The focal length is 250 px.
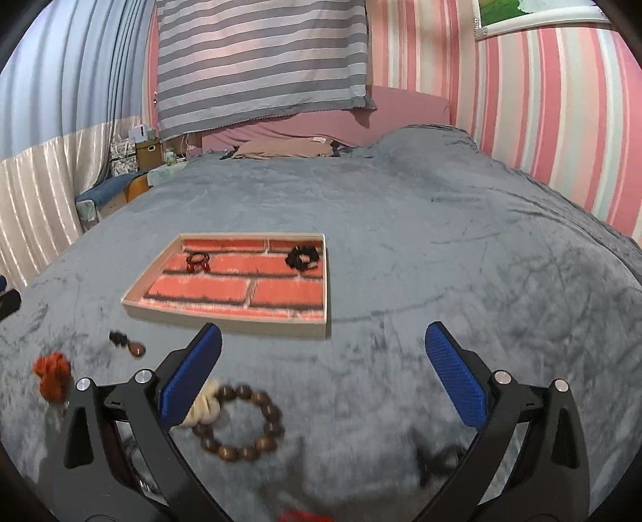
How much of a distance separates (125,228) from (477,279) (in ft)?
3.11

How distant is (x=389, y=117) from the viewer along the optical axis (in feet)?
5.34

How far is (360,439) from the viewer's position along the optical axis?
0.20m

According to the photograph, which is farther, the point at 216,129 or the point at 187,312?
the point at 216,129

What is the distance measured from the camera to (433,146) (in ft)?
4.21

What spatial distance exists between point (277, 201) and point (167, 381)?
73.5 cm

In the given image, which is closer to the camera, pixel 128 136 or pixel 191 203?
pixel 191 203

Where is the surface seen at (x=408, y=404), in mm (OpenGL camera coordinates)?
(98, -165, -228)

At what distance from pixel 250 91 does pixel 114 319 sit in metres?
1.80

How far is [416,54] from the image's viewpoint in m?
1.42

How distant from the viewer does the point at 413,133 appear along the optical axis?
1.42m

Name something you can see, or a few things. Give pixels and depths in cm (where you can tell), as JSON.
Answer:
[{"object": "brick-pattern floor", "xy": [240, 292], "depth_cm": 39.3}, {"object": "brown bead bracelet", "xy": [244, 421]}, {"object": "dark hair clip", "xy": [441, 458]}, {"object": "black scrunchie", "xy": [303, 258], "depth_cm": 48.3}]

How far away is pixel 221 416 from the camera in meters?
0.21

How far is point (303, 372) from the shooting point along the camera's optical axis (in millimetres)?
273

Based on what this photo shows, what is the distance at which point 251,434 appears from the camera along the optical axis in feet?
0.65

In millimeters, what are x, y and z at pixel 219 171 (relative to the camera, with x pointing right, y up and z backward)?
(-521, 433, -1152)

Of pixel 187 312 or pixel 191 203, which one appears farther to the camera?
pixel 191 203

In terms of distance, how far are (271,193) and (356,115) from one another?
1237mm
